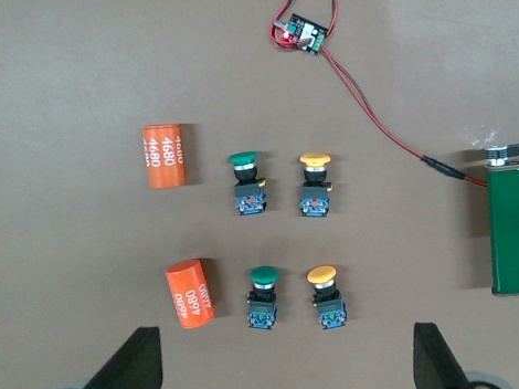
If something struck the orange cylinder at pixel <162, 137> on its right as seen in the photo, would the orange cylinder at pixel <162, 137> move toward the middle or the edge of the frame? The edge.
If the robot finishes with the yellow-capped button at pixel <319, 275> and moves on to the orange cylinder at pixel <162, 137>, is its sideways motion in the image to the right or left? Left.
